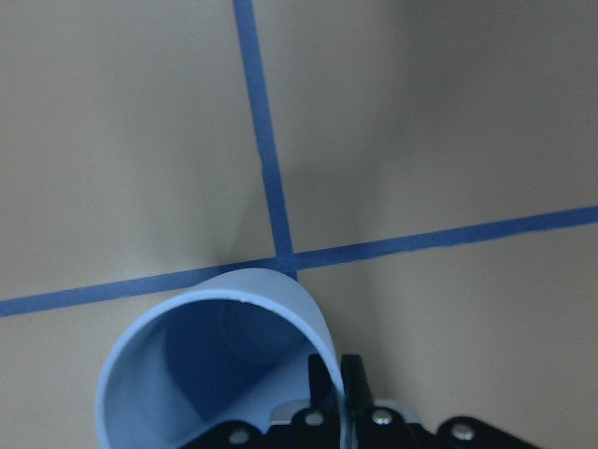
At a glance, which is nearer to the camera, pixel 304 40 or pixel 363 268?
pixel 304 40

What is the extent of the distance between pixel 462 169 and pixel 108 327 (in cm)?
22.3

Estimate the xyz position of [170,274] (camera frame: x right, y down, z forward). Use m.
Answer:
(-0.078, 0.029, 0.251)

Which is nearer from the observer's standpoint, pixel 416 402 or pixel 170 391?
pixel 170 391

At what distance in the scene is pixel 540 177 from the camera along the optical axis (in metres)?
0.24

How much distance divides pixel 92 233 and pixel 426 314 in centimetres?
19.8

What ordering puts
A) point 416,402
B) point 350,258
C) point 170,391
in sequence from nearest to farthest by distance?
point 170,391, point 350,258, point 416,402

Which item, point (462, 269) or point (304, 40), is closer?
point (304, 40)

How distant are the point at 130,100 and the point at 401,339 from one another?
20.3 centimetres

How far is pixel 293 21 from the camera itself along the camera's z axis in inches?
8.74

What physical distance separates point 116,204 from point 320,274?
122 mm

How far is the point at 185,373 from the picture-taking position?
19.9cm

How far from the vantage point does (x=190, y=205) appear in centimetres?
24.4

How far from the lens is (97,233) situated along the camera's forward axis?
0.25 meters

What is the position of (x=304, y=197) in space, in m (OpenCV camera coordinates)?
(-0.001, -0.014, 0.242)

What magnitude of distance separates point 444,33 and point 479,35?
0.02m

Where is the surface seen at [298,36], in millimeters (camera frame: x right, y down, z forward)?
(-4, -95, 224)

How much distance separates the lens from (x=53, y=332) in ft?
0.86

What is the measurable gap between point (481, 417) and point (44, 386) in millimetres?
272

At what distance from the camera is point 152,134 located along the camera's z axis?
0.24m

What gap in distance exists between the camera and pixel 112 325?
26.0 cm

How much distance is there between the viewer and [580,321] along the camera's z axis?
256mm

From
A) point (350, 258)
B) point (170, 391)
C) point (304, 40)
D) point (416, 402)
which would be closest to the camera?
point (170, 391)
